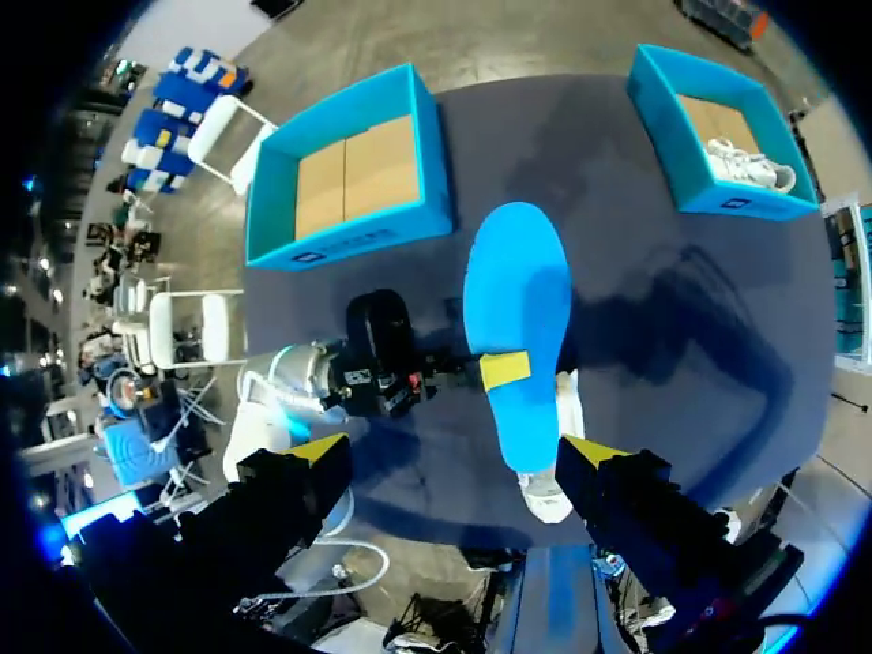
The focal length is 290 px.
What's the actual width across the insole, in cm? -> 8.1 cm, roughly.
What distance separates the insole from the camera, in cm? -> 22.6 cm or so.
